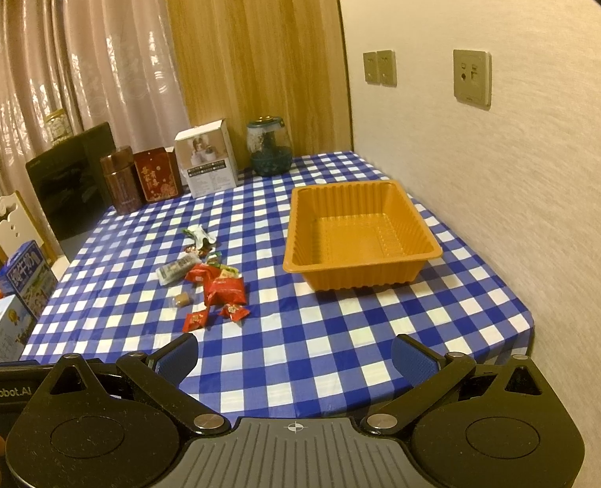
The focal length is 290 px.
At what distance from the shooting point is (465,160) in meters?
0.429

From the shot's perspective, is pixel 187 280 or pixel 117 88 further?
pixel 117 88

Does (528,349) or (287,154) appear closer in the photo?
(528,349)

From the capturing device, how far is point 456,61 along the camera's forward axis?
35.8 cm

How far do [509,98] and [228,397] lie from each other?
1.703 ft

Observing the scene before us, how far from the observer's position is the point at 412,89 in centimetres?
52.0

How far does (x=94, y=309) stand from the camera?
440mm

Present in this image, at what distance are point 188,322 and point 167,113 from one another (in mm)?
1539

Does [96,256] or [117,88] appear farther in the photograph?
[117,88]

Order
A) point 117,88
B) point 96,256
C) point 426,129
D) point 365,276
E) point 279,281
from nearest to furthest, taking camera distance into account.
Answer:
1. point 365,276
2. point 279,281
3. point 426,129
4. point 96,256
5. point 117,88

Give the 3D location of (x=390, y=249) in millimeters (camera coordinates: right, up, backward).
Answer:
(153, -9, -487)

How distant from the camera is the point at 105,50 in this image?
3.792ft

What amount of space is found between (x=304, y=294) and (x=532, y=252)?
33.9 centimetres

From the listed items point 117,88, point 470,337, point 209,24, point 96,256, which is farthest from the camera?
point 117,88

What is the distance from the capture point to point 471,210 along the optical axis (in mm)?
442

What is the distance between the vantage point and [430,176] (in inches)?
21.62

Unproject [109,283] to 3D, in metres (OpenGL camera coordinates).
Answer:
(-0.390, -0.073, -0.507)

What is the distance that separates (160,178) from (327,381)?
0.734 metres

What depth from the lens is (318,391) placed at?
29.0cm

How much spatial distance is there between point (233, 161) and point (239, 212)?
0.229 m

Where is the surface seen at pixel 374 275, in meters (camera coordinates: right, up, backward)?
(0.100, -0.042, -0.392)

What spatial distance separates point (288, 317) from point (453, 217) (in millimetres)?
357

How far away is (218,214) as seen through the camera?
68.8 centimetres
